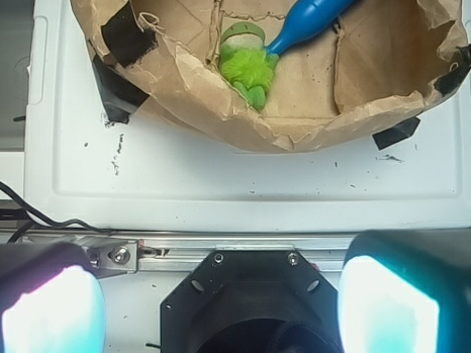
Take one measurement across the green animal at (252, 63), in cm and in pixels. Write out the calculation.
Real size ~ 5.6 cm
Edges: (224, 33), (271, 83)
Apparent size = sqrt((271 - 224)**2 + (83 - 33)**2) = 69 px
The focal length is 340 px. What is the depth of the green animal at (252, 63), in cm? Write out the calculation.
Distance from the camera = focal length * real size / apparent size = 340 * 5.6 / 69 = 27.6 cm
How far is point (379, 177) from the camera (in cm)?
28.7
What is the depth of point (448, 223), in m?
0.282
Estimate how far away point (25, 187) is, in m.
0.293
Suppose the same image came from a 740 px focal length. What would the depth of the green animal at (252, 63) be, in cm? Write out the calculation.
Distance from the camera = focal length * real size / apparent size = 740 * 5.6 / 69 = 60.1 cm
